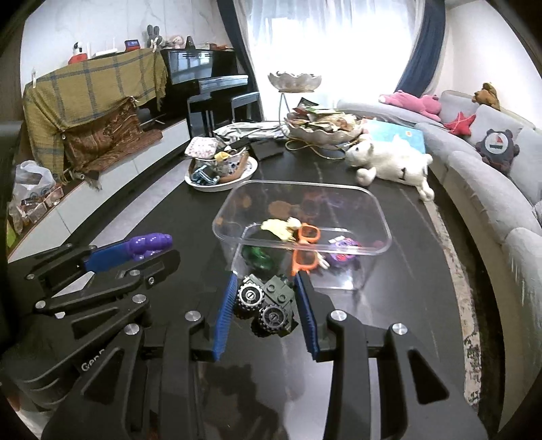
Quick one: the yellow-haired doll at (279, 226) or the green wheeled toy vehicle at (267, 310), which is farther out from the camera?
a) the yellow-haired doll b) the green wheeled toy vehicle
a
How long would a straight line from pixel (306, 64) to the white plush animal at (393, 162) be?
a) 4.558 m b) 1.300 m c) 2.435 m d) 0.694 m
c
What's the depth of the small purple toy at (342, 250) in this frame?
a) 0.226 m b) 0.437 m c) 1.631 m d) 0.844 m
a
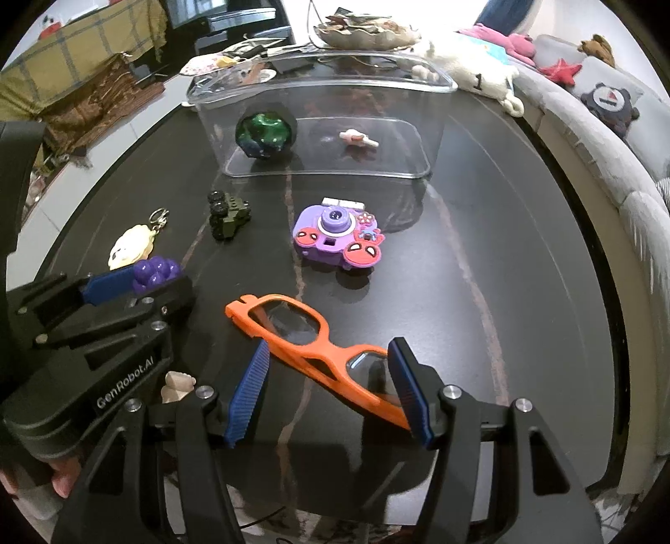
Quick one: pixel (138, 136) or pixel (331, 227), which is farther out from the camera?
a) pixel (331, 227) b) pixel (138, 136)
b
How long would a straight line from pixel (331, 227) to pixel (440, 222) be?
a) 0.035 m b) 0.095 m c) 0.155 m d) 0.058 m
b
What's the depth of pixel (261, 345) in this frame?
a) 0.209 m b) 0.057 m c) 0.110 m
c
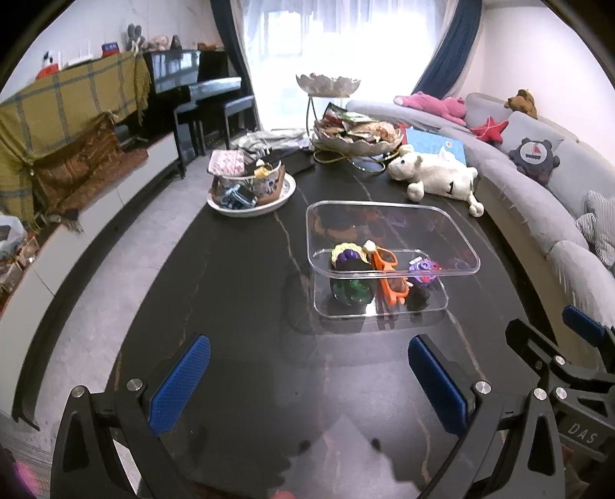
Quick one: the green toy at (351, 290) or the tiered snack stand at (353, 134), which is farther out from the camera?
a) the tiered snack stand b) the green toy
a
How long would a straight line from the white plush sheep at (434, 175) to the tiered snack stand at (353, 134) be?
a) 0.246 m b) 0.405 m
a
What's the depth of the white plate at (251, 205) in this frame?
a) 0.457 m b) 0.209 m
a
